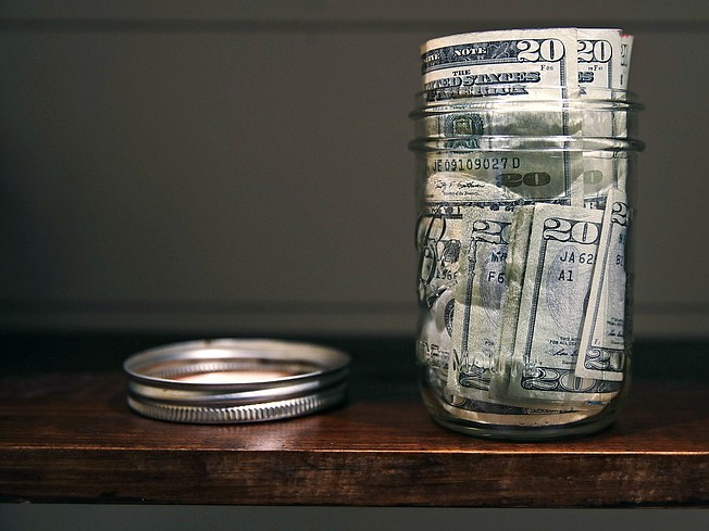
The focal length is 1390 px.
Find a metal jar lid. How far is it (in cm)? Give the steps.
Location: (235, 380)
Opposite edges: (128, 384), (346, 376)
Size in pixels = sqrt((346 - 128)^2 + (384 - 376)^2) = 218 px
True size: about 9.0 cm
Distance from the camera = focal length * true size / size in pixels = 1390 * 9.0 / 218 = 57.4 cm
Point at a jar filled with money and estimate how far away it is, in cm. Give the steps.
Location: (524, 230)
Opposite edges: (521, 439), (527, 32)
Size in pixels = sqrt((527 - 521)^2 + (439 - 32)^2) = 407 px
True size: about 15.3 cm
Distance from the camera = focal length * true size / size in pixels = 1390 * 15.3 / 407 = 52.3 cm
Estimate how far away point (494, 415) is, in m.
0.52
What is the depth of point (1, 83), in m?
0.76
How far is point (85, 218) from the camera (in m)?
0.77
